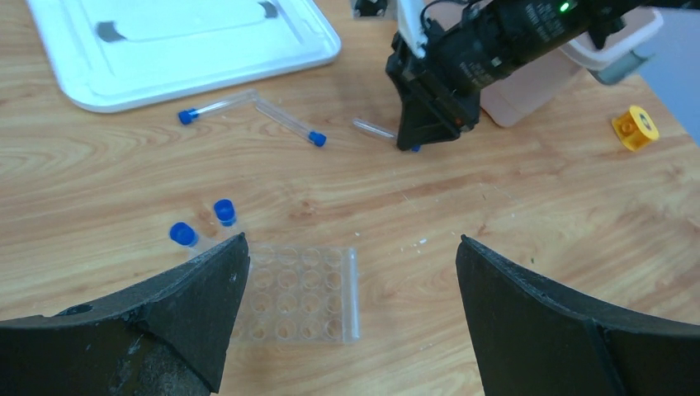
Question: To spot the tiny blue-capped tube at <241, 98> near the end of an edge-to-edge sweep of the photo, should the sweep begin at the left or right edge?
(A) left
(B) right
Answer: B

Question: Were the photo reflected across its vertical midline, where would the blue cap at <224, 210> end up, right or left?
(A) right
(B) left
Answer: A

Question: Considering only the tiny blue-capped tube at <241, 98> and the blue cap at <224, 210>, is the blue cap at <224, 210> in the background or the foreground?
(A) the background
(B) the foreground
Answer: B

